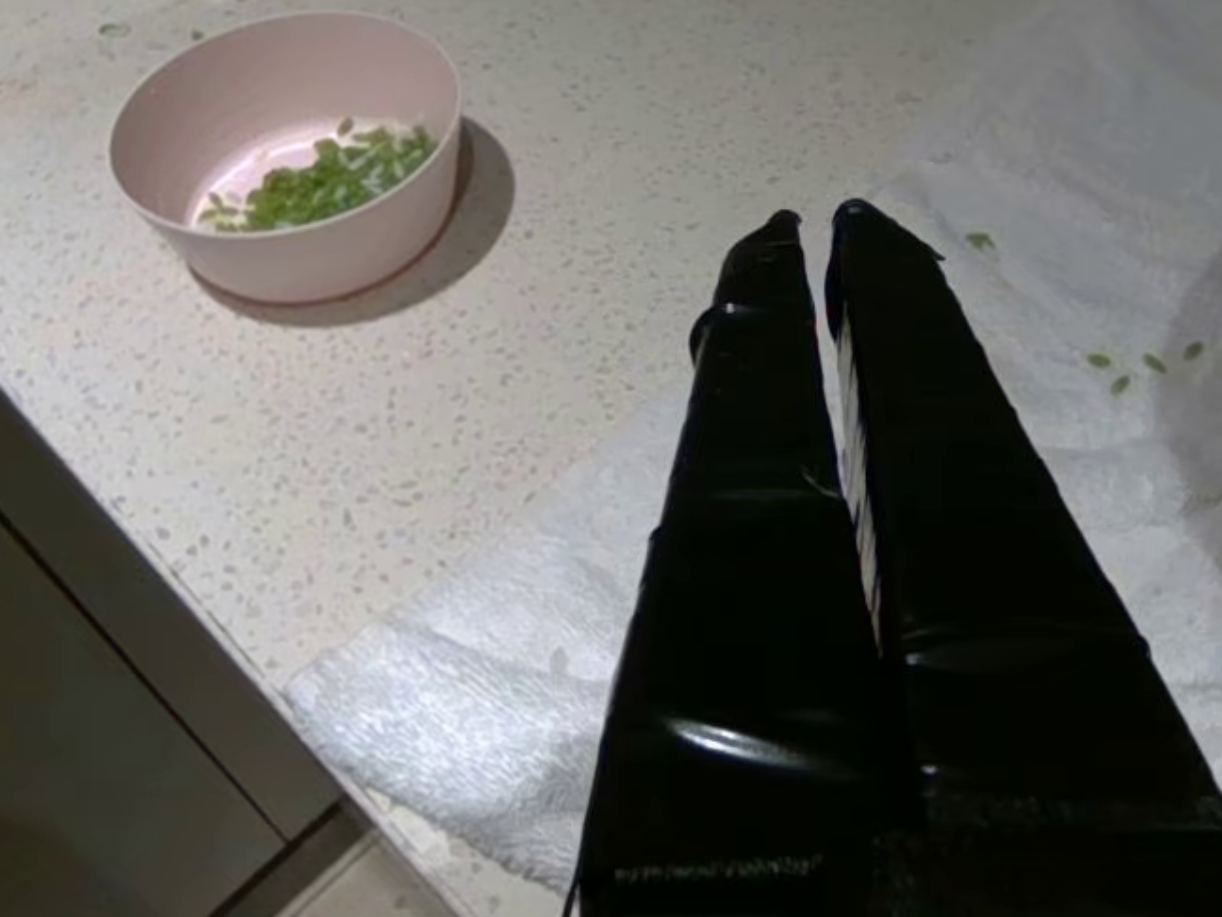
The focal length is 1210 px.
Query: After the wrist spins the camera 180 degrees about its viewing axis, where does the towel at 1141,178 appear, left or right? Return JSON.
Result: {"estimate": "left"}
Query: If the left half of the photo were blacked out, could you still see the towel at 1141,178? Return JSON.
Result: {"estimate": "yes"}
